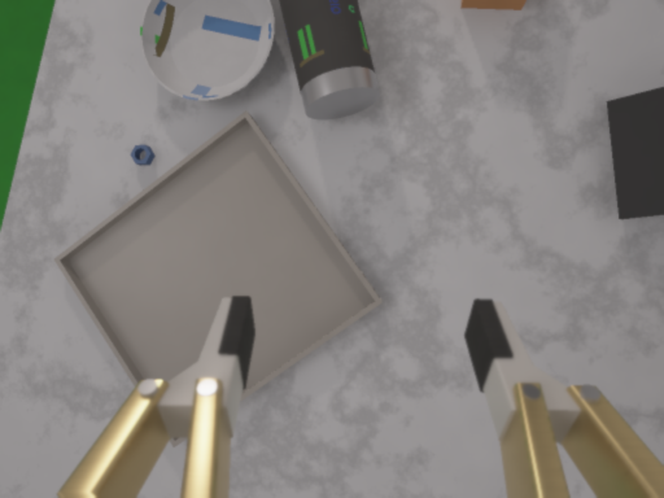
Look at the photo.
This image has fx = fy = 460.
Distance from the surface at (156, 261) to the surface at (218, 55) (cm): 18.4
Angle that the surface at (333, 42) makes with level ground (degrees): 10
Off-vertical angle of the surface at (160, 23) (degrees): 48
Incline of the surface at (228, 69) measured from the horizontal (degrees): 0
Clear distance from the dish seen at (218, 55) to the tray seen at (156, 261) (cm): 1.6
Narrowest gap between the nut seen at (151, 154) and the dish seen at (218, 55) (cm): 5.0
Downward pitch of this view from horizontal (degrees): 82
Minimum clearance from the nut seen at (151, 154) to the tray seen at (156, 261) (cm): 2.0
